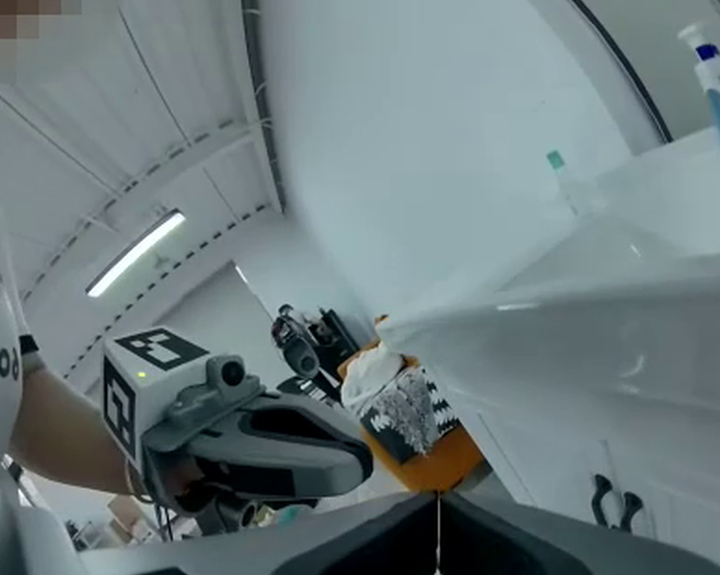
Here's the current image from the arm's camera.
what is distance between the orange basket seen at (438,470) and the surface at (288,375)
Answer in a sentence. It comes to 141.2 inches.
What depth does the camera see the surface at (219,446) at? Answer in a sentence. It's 5.8 inches away.
